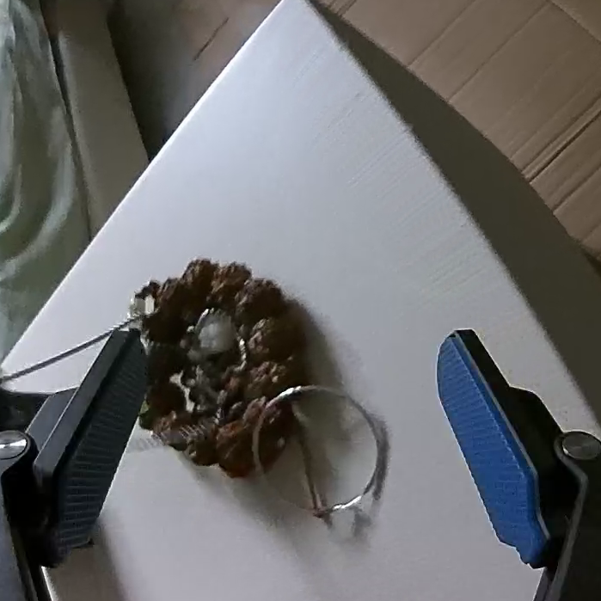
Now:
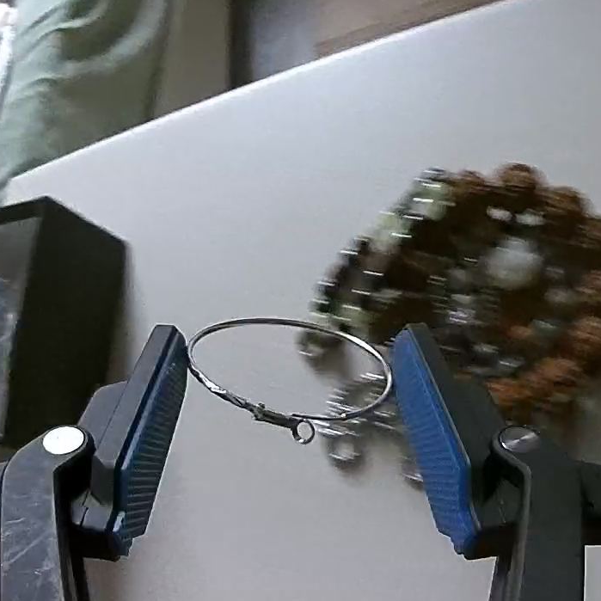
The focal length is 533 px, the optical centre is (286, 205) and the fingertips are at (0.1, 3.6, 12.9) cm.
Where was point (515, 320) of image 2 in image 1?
[231, 372]
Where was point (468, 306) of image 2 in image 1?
[200, 373]
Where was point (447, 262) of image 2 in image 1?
[185, 343]
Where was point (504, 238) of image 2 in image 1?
[206, 314]
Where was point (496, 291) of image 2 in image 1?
[209, 358]
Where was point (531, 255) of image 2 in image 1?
[218, 324]
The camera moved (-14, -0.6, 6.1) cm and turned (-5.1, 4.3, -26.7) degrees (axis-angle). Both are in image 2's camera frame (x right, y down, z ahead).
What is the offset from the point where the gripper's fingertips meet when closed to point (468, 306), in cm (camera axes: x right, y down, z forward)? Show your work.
Same point in image 1: (200, 373)
Lens distortion: small
Without the rotation = (200, 373) rotated by (5.1, -4.3, 26.7) degrees = (106, 261)
Disparity in x = 106 - 468 = -362 px
Pixels from centre = 106 - 286 = -180 px
Depth = (focal length * move right - pixels from centre * move ahead) / disparity = (533 * (-14) - (-180) * 6.1) / (-362) = (-7462 - (-1098)) / (-362) = -6364 / (-362) = 17.6 cm
Right of the camera: about 6.4 cm
Down from the camera: about 3.5 cm
Offset = (right, down, depth) - fingertips = (6.4, 3.5, 17.6) - (0.1, 3.6, 12.9) = (6.3, -0.1, 4.7) cm
Between the fingers? no
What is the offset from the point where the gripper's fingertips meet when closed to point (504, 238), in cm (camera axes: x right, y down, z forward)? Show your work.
Same point in image 1: (206, 314)
Lens distortion: large, but it mostly cancels out here
Without the rotation = (206, 314) rotated by (5.1, -4.3, 26.7) degrees = (137, 212)
Disparity in x = 137 - 504 = -367 px
Pixels from centre = 137 - 286 = -149 px
Depth = (focal length * move right - pixels from centre * move ahead) / disparity = (533 * (-14) - (-149) * 6.1) / (-367) = (-7462 - (-908.9)) / (-367) = -6553.1 / (-367) = 17.9 cm
Right of the camera: about 7.8 cm
Down from the camera: about 1.2 cm
Offset = (right, down, depth) - fingertips = (7.8, 1.2, 17.9) - (0.1, 3.6, 12.9) = (7.7, -2.4, 5.0) cm
Between the fingers? no
